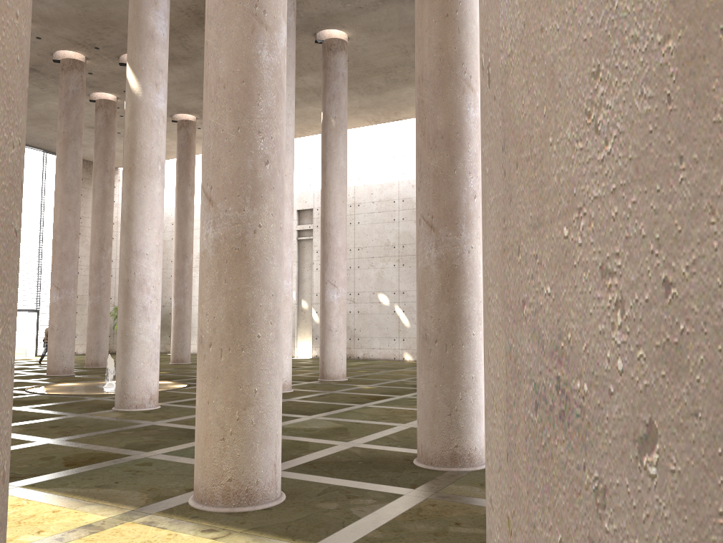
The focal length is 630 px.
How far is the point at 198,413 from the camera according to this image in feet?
19.0

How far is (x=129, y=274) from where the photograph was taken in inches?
480

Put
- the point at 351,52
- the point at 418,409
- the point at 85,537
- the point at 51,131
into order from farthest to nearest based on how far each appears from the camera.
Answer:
the point at 51,131
the point at 351,52
the point at 418,409
the point at 85,537

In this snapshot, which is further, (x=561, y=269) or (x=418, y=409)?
(x=418, y=409)

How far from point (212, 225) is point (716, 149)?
16.9ft

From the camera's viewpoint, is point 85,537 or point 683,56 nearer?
point 683,56

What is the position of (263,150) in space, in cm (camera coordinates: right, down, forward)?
(-91, -112, 589)

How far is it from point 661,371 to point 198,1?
61.8 ft

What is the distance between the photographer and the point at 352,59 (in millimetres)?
21307

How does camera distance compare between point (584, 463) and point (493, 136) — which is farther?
point (493, 136)

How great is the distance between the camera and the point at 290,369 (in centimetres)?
1550

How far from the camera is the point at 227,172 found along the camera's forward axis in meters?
5.80

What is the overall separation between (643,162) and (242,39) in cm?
545

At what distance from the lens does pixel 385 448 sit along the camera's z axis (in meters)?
8.34

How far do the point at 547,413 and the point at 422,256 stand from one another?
6.36 metres

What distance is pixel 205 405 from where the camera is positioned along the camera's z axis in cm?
570

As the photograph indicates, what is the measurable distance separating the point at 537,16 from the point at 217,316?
4857 millimetres

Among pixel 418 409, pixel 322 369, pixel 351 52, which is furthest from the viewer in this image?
pixel 351 52

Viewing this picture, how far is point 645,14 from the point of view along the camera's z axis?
1.09 meters

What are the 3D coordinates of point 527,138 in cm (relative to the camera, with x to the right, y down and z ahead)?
(32, -26, 124)

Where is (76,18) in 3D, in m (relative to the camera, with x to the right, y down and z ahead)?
(-8.32, -7.38, 18.51)

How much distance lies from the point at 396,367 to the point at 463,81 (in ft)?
57.6

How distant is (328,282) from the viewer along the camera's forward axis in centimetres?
1867
